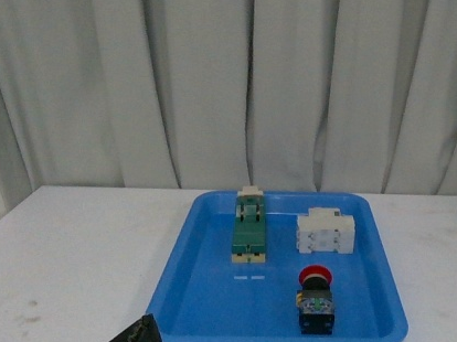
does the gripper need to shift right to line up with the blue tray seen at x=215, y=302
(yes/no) No.
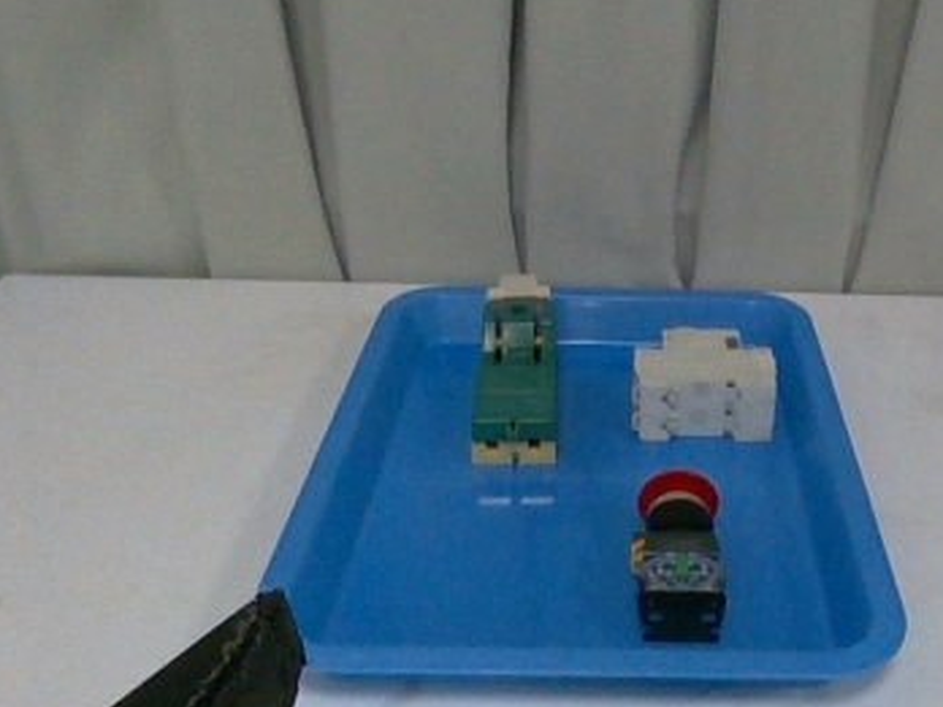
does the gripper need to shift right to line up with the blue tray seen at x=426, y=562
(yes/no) No.
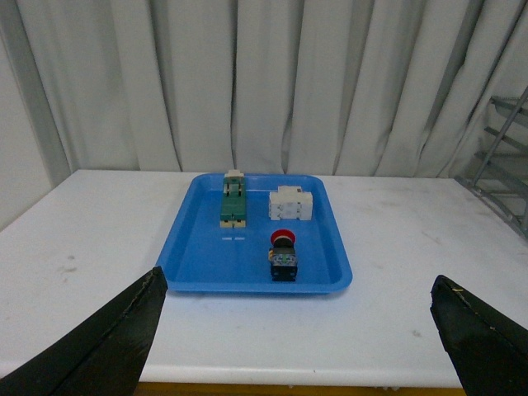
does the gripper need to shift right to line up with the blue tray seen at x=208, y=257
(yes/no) No.
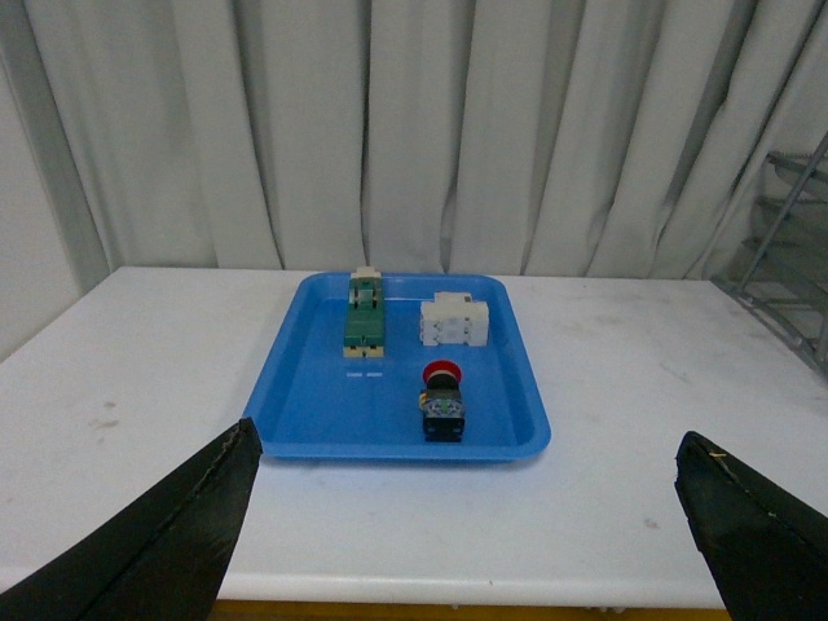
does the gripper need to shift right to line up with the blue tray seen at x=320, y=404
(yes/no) No.
